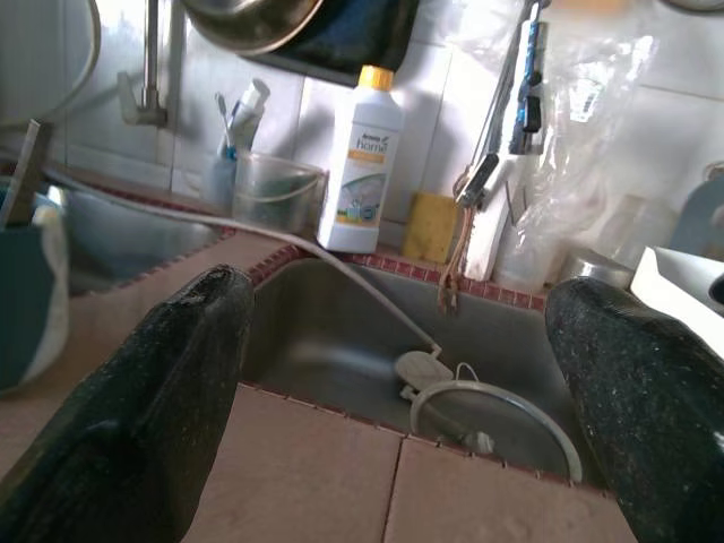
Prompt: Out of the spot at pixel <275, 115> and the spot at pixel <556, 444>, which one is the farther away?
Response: spot at pixel <275, 115>

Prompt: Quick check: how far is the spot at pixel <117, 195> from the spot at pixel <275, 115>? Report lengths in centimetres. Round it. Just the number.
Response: 25

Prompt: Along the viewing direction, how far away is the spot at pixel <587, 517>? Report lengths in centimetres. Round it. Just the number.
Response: 24

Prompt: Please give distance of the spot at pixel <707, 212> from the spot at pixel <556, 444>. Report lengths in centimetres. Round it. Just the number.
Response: 32

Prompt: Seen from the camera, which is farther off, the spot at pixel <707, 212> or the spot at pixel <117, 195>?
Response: spot at pixel <117, 195>

